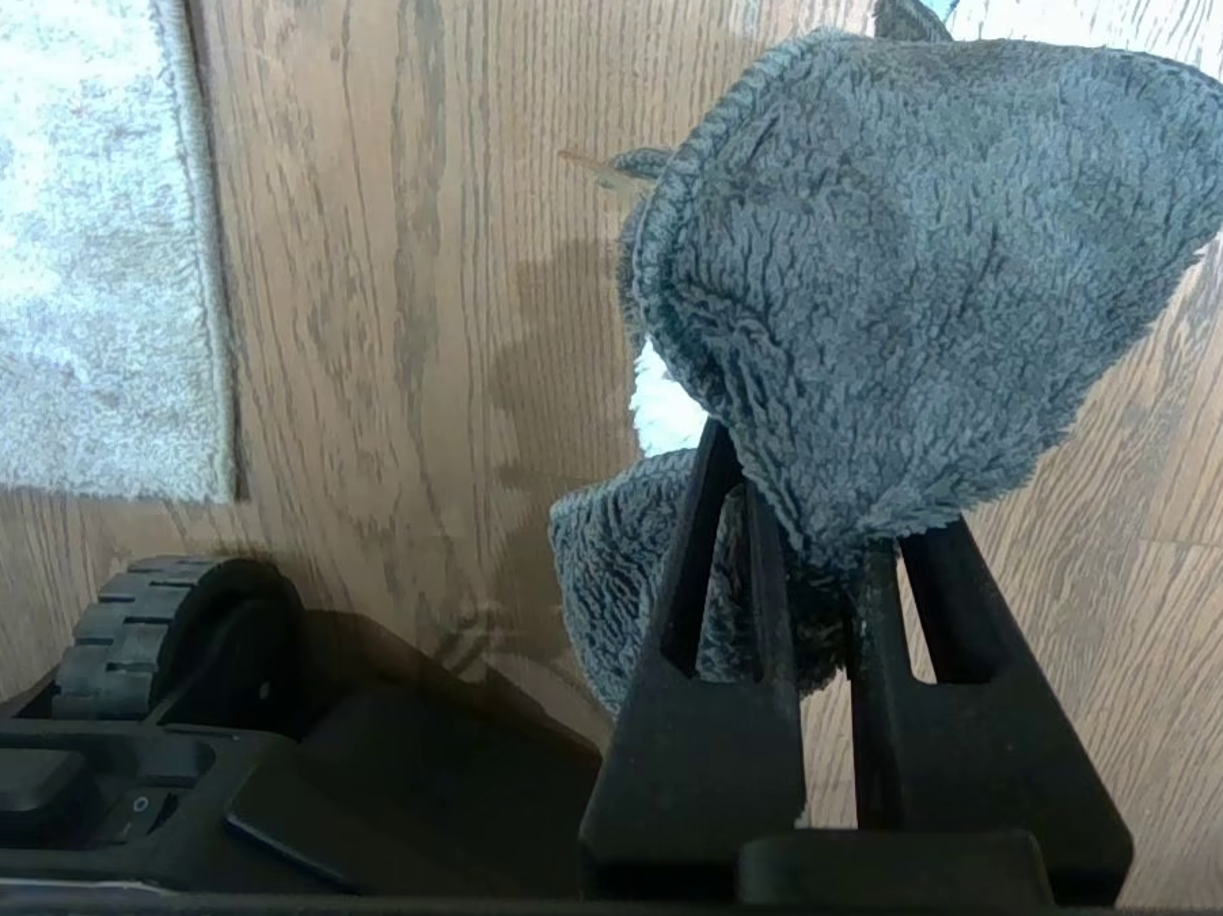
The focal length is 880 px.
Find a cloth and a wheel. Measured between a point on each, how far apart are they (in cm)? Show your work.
Cloth: at (46, 354), depth: about 46.2 cm
Wheel: at (137, 646), depth: about 42.2 cm
Offset in the image plane: about 16.4 cm
Depth offset = 46.2 - 42.2 = 4.0 cm
Distance = sqrt(offset in the image plane^2 + depth offset^2) = sqrt(16.4^2 + 4.0^2) = 16.9 cm
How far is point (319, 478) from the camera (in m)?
0.505
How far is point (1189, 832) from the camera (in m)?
0.586
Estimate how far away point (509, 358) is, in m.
0.471
